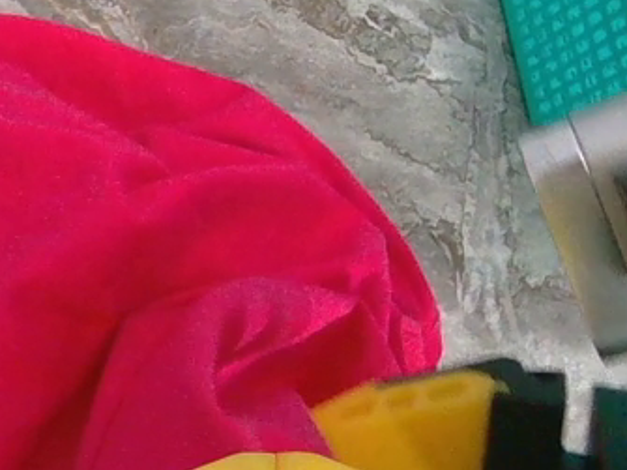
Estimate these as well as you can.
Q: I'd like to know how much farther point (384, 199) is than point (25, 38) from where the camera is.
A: 12.3 centimetres
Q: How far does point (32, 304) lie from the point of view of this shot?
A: 21.5 centimetres
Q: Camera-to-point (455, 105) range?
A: 44.6 centimetres
